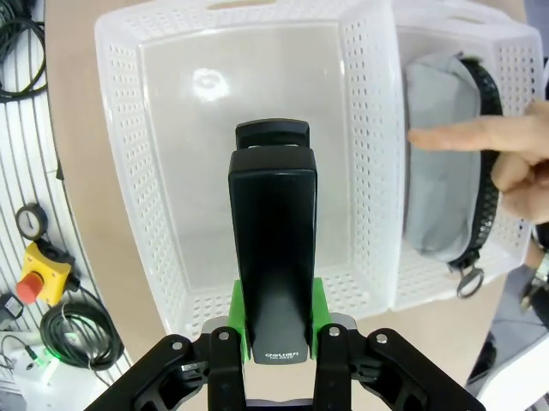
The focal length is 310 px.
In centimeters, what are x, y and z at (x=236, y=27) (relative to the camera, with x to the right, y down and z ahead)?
(-3.5, -16.4, 24.3)

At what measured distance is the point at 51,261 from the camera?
0.388 metres

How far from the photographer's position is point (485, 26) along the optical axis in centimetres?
22.9

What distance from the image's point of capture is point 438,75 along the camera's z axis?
0.245 m

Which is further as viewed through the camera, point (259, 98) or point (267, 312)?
point (259, 98)

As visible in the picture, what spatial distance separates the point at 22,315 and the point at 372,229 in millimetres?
638

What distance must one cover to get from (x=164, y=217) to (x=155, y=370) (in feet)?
0.707

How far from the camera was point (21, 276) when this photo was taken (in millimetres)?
368

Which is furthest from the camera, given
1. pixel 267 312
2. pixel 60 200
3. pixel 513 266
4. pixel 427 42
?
pixel 60 200

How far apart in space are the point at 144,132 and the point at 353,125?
0.634 ft

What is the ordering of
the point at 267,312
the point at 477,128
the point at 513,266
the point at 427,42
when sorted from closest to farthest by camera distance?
the point at 267,312, the point at 477,128, the point at 427,42, the point at 513,266

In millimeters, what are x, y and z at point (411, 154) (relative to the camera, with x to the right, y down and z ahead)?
(144, -61, 306)

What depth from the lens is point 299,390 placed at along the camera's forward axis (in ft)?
1.374

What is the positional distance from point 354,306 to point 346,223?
0.089 meters

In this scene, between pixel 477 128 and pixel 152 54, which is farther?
pixel 152 54

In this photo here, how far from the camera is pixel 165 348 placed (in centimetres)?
9.6

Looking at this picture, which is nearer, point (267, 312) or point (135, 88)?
point (267, 312)

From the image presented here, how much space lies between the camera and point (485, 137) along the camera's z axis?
0.494 feet

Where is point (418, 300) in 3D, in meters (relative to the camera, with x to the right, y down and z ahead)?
(0.148, 0.092, 0.292)

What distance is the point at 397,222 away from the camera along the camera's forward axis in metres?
0.256

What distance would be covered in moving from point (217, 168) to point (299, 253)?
201mm

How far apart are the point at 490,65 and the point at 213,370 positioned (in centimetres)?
41.5

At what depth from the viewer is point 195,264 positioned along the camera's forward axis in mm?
320
